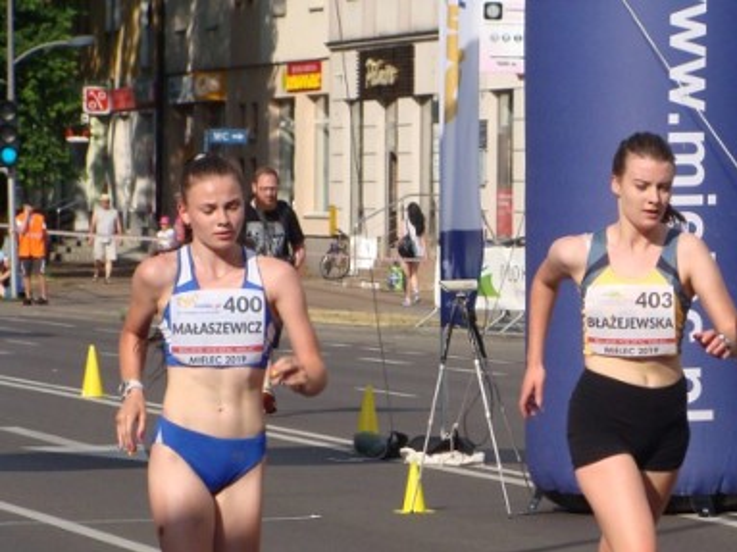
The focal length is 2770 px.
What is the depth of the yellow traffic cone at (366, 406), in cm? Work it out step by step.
Edge pixels: (368, 386), (368, 432)
True size ~ 33.8 cm
Size in pixels = 432 - 386 = 46 px
Distance = focal length * true size / size in pixels = 2770 * 33.8 / 46 = 2035.3 cm
